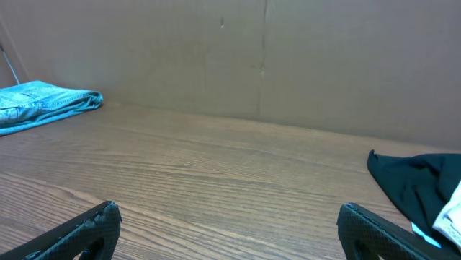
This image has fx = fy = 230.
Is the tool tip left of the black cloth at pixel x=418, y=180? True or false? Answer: true
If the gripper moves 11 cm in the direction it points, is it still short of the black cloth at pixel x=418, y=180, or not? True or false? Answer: true
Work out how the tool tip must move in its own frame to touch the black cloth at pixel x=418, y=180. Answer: 32.2 cm to the right, 17.1 cm down, 25.3 cm forward
